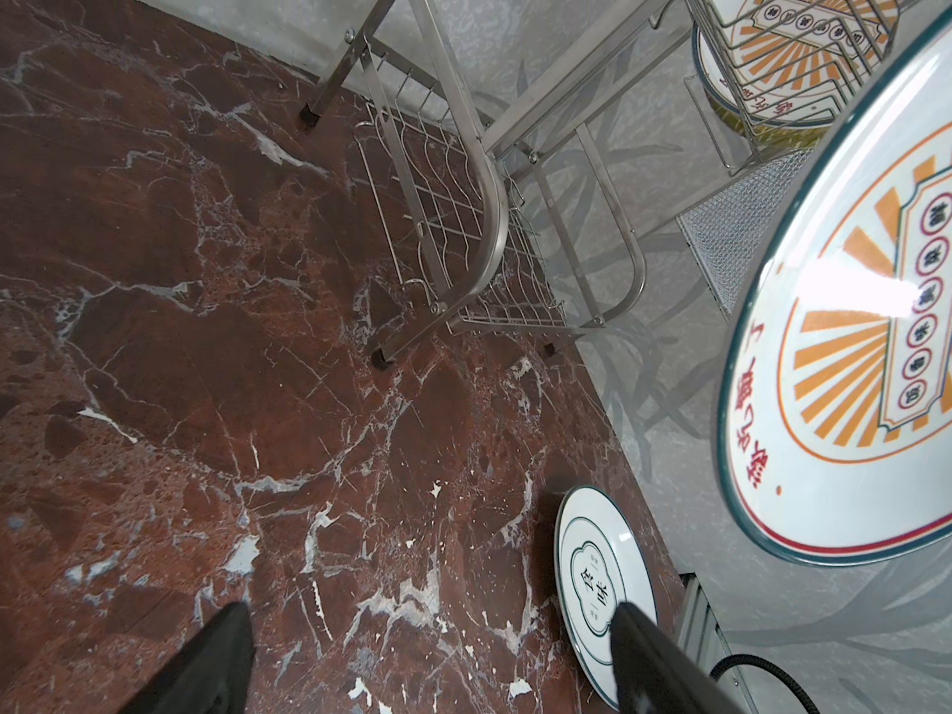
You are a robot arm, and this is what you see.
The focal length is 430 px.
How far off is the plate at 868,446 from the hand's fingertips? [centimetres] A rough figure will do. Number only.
20
